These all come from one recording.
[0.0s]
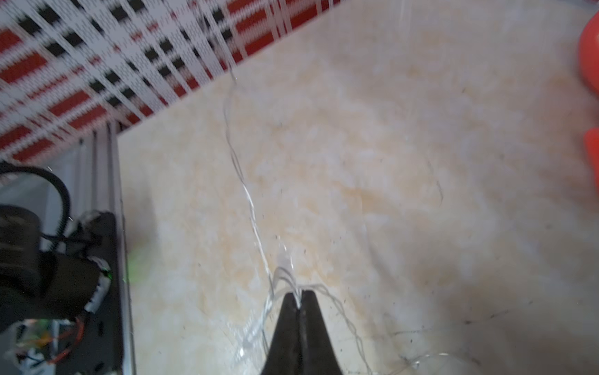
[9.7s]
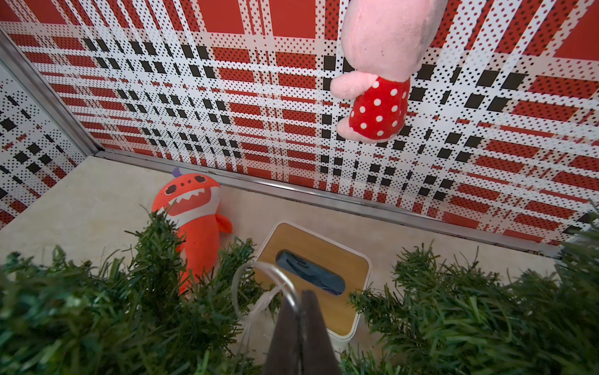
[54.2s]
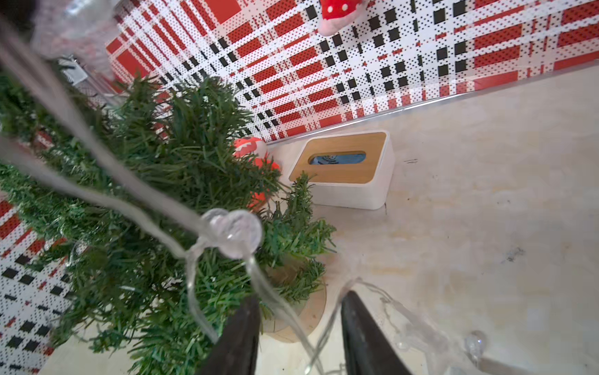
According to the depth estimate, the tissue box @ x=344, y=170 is 40 cm from the camera.
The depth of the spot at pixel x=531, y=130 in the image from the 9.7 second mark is 35 cm.
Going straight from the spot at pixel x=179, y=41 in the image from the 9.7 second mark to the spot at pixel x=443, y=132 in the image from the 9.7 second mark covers 48 cm.
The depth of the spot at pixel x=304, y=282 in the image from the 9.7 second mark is 37 cm.
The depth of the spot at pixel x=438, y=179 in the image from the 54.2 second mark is 38 cm.
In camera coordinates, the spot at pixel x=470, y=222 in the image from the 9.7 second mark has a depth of 50 cm.
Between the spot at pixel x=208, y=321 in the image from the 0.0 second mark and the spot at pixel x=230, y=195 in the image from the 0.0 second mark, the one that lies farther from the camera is the spot at pixel x=230, y=195 in the image from the 0.0 second mark.
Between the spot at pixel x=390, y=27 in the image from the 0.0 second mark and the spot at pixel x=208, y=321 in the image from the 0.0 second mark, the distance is 49 cm.
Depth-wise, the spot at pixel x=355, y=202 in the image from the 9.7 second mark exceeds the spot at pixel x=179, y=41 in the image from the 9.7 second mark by 15 cm.
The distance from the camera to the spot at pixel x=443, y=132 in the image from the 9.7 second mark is 40 cm.
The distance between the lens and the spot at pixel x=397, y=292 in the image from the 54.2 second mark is 30 cm.
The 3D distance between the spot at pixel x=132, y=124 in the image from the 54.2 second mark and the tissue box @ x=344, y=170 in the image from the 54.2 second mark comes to 31 cm.
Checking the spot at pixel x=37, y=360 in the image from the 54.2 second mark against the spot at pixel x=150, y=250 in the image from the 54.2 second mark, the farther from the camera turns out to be the spot at pixel x=37, y=360 in the image from the 54.2 second mark.
